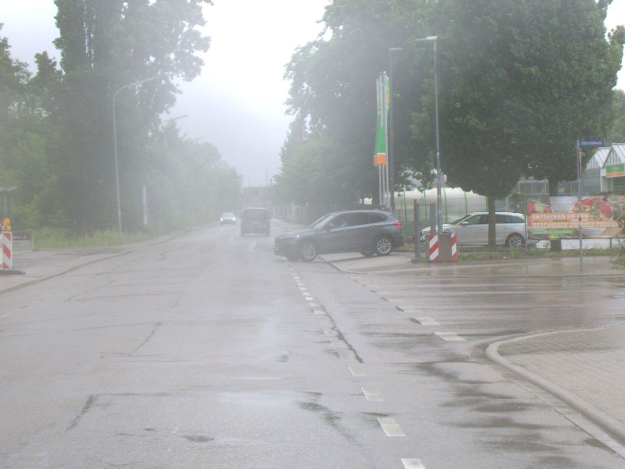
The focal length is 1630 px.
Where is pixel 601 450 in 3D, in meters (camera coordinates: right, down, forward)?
(1.94, 1.44, 11.02)

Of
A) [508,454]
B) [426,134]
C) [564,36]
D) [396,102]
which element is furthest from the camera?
[426,134]

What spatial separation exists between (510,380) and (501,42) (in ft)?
104

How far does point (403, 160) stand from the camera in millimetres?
71785

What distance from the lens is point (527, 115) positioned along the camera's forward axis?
47.0m

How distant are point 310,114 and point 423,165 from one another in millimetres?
6474

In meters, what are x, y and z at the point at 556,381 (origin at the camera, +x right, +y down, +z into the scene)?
(2.31, 1.38, 15.47)

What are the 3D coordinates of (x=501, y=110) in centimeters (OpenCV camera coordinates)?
(551, -359, 4755)

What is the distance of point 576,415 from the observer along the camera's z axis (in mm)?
12968

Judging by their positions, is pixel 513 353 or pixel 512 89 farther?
pixel 512 89

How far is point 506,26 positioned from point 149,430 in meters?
36.3

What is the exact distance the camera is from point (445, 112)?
197ft

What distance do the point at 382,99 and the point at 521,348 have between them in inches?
2066

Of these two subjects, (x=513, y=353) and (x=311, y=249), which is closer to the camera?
(x=513, y=353)

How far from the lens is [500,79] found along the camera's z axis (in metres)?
47.4

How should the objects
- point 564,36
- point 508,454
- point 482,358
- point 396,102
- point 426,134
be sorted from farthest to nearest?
point 426,134, point 396,102, point 564,36, point 482,358, point 508,454

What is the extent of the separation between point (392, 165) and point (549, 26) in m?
23.9

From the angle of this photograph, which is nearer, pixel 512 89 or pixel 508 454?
pixel 508 454

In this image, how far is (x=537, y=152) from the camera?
4715cm

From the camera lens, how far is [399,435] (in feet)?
38.6

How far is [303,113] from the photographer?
72926 mm

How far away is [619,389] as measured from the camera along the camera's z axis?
14.5 m

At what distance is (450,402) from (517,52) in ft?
113
